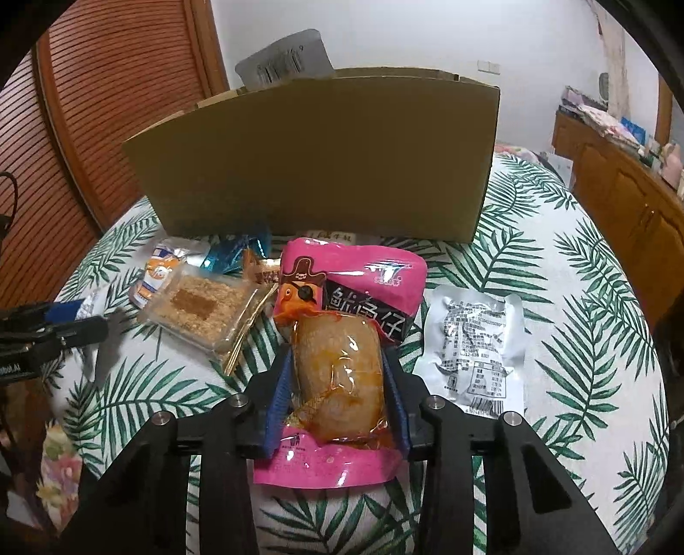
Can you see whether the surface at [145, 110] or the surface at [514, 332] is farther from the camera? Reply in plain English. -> Of the surface at [145, 110] and the surface at [514, 332], the more distant from the viewpoint is the surface at [145, 110].
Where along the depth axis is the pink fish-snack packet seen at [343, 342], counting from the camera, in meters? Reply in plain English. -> The pink fish-snack packet seen at [343, 342] lies at roughly 0.099 metres from the camera.
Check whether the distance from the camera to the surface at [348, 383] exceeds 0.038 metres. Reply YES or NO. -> YES.
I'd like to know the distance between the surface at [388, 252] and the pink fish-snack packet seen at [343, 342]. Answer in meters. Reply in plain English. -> The estimated distance from the pink fish-snack packet seen at [343, 342] to the surface at [388, 252] is 0.052 metres.
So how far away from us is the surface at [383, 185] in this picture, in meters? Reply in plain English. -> From where the picture was taken, the surface at [383, 185] is about 0.173 metres away.
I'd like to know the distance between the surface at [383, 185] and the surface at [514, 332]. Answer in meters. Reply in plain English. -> The surface at [383, 185] and the surface at [514, 332] sit about 0.126 metres from each other.
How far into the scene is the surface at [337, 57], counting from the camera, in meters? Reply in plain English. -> The image puts the surface at [337, 57] at a depth of 1.417 metres.
